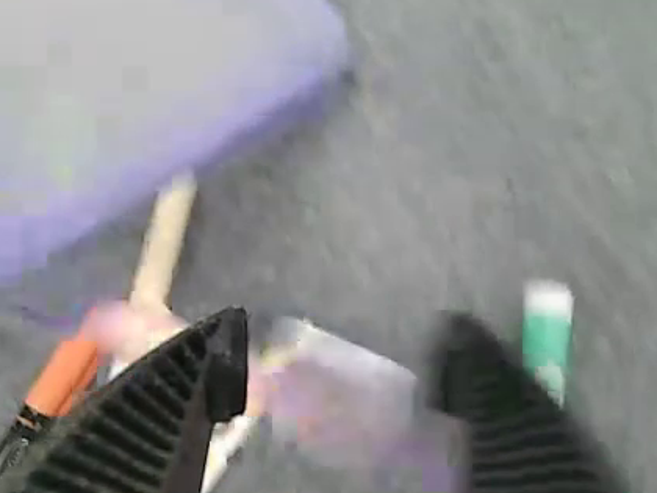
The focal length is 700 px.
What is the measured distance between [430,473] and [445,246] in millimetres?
96

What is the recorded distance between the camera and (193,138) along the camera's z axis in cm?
29.8

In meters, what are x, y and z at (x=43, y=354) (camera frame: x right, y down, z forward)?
(-0.106, 0.040, 0.263)

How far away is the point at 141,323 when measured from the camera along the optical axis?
27.0 cm

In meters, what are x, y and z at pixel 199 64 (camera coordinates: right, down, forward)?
(-0.057, -0.080, 0.307)

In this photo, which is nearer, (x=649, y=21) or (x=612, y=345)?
(x=612, y=345)

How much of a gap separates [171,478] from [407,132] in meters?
0.256

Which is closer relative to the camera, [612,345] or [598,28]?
[612,345]

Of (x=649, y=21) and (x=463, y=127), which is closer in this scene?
(x=463, y=127)

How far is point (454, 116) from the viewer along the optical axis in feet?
1.101

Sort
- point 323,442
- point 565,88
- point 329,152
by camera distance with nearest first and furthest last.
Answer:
point 323,442 < point 329,152 < point 565,88

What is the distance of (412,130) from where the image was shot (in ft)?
1.074

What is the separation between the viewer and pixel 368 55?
33.2 cm

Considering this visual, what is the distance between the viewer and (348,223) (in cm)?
30.8

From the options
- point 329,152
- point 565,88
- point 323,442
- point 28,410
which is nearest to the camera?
point 28,410

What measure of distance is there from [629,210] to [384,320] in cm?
14.1

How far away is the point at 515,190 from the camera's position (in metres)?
0.334

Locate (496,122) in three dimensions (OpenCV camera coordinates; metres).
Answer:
(0.081, -0.060, 0.341)

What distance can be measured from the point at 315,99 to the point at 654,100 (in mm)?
184

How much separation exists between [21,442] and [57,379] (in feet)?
0.079

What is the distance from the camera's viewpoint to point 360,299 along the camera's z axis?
30.1 centimetres

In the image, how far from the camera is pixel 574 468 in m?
0.091
